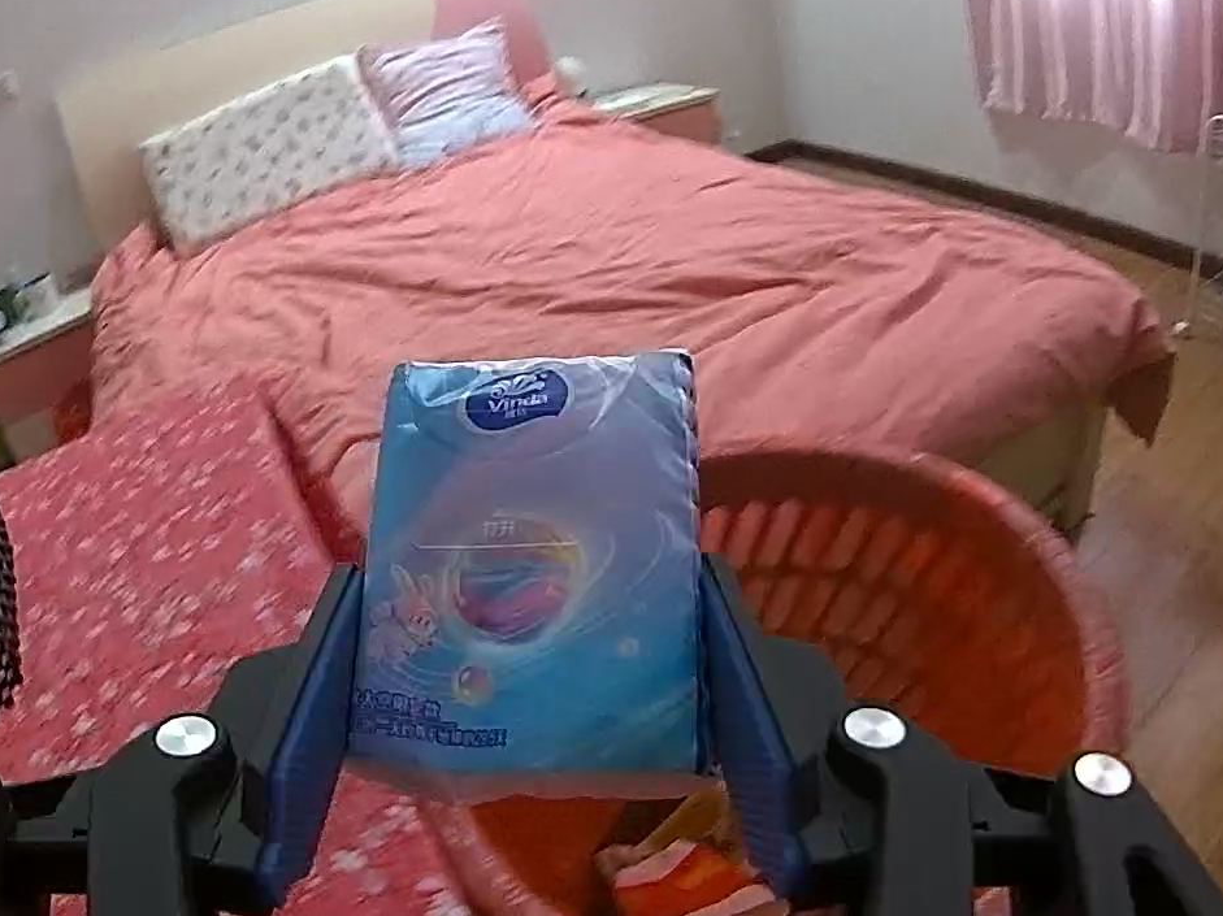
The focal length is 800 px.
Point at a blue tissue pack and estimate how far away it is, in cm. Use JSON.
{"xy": [530, 586], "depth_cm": 10.5}
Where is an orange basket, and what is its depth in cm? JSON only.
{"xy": [949, 603], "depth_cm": 33.1}
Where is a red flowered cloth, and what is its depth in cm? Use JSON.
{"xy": [169, 551], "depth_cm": 38.7}
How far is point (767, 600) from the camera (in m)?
0.41
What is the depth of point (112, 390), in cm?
128.9
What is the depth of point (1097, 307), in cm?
87.7
